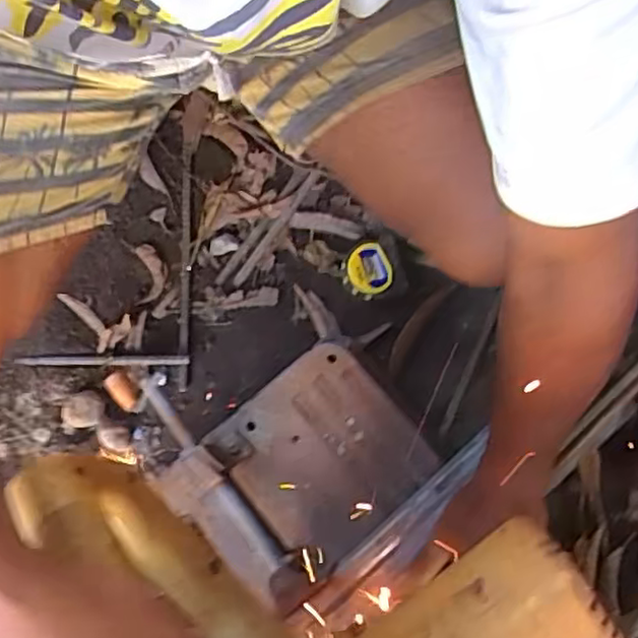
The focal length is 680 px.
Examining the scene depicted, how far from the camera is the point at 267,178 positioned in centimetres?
80.2

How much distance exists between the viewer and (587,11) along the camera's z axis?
26.5 cm

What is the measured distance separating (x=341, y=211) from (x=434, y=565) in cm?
40.6

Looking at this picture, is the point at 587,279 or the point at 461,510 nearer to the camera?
the point at 587,279

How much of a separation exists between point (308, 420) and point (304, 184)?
0.290 metres

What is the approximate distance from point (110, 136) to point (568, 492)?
1.911 ft

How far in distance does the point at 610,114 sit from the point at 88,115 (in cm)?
43.9

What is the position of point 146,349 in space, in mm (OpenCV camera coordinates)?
(-201, 36, 790)

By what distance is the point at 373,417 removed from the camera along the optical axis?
26.55 inches

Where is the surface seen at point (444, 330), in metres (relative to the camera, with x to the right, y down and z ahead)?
(0.141, 0.013, 0.762)

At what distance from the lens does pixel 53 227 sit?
584 mm

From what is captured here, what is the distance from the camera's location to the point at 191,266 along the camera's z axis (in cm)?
80.2

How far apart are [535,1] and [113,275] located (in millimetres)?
642

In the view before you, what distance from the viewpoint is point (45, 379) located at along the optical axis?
0.791 metres

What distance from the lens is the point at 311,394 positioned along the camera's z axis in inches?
26.62

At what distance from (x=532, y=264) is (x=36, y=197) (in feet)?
1.325

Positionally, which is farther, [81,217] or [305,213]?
[305,213]

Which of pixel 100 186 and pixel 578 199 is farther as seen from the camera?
pixel 100 186

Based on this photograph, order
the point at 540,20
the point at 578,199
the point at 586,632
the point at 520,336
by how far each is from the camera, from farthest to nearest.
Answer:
the point at 520,336 > the point at 586,632 > the point at 578,199 > the point at 540,20

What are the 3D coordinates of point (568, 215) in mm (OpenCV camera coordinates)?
(126, -52, 341)

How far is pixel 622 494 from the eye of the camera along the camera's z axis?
0.716 meters

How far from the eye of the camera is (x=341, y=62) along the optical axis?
49.0cm

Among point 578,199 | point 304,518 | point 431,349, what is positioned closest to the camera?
point 578,199
